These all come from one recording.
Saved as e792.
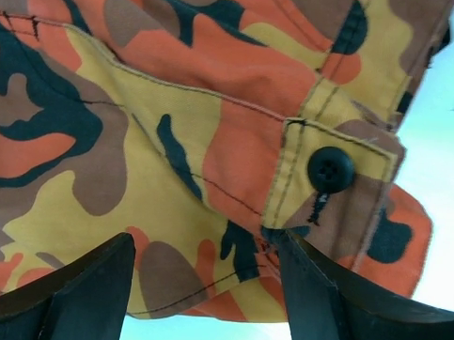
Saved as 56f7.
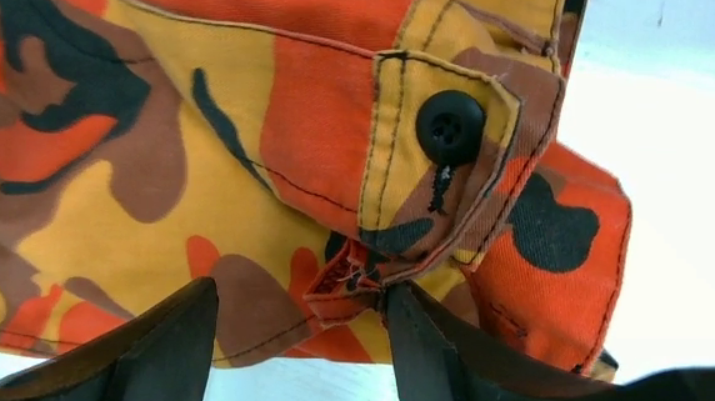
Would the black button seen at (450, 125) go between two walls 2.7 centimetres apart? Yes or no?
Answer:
yes
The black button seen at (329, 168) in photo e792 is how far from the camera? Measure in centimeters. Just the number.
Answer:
13.9
